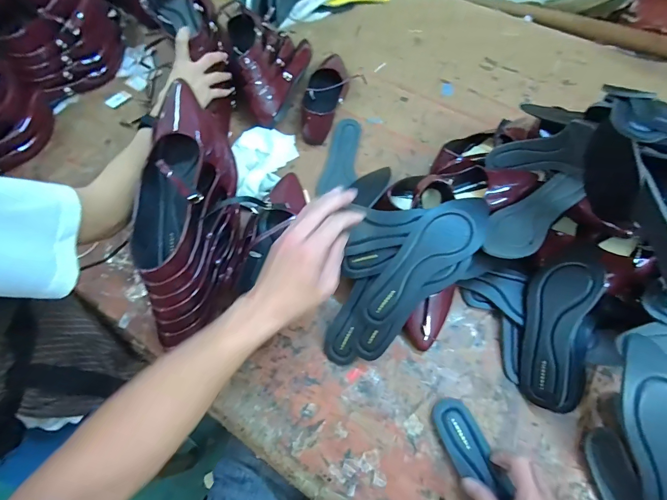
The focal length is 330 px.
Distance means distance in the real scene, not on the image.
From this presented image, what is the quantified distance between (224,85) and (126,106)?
28.1 cm

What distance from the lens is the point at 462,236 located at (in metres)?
0.464

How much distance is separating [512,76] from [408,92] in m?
0.255

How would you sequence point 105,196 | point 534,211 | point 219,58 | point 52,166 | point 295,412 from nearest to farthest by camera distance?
point 105,196 < point 295,412 < point 534,211 < point 219,58 < point 52,166

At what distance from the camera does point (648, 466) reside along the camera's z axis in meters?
0.371

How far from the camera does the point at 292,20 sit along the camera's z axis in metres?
0.891

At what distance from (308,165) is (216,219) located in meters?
0.273

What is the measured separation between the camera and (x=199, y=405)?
0.314 meters

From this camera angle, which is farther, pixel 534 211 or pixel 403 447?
pixel 534 211

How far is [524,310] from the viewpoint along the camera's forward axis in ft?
1.625

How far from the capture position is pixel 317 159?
67.1 cm

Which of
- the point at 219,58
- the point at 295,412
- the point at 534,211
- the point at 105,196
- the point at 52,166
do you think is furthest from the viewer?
the point at 52,166

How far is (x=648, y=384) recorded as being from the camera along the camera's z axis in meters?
0.382

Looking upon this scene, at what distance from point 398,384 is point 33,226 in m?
0.486

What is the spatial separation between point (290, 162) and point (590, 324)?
0.575m

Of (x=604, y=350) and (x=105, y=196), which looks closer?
(x=105, y=196)

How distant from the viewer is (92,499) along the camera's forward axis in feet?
0.886

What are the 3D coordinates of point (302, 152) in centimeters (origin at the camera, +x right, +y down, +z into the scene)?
(-6.4, -20.3, 67.6)

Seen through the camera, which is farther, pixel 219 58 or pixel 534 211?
pixel 219 58

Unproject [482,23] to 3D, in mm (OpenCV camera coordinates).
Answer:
(406, -618, 891)

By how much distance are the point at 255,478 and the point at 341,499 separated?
159 millimetres

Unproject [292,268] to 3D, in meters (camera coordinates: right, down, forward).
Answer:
(-0.041, 0.018, 0.324)

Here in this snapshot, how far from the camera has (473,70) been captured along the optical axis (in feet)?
2.633
